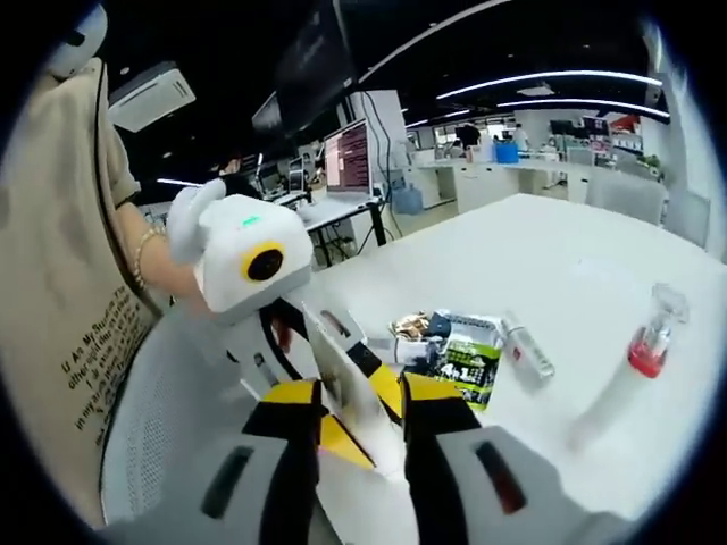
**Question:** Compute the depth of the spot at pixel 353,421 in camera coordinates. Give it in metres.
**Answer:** Approximately 0.104 m.

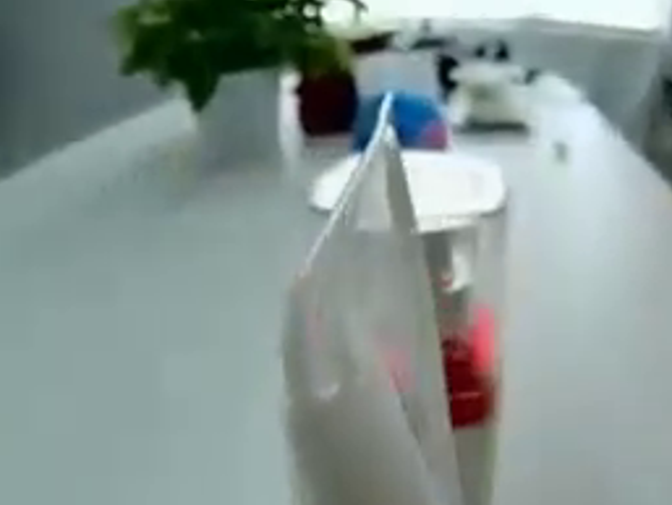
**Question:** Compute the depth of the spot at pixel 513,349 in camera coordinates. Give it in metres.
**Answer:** Approximately 0.333 m.

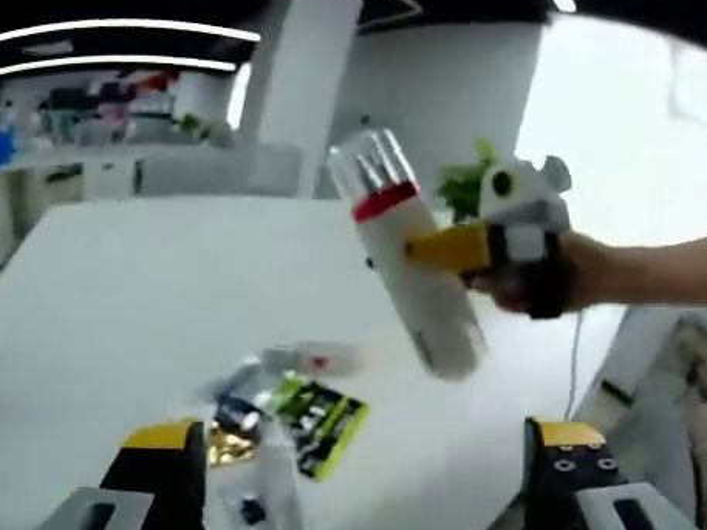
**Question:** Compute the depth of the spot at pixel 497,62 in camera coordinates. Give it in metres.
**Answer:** Approximately 2.109 m.

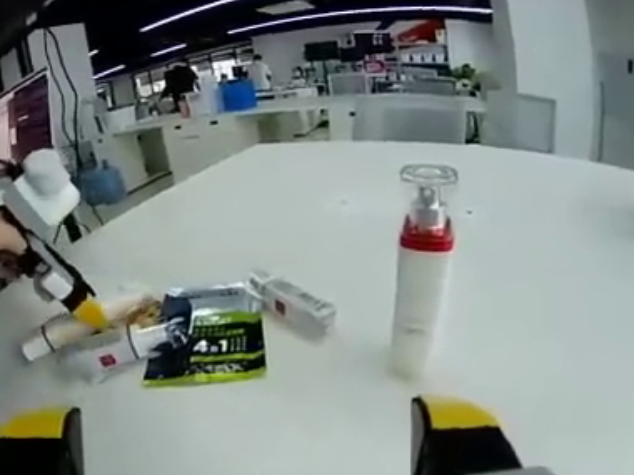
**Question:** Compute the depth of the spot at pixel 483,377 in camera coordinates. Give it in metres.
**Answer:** Approximately 0.262 m.

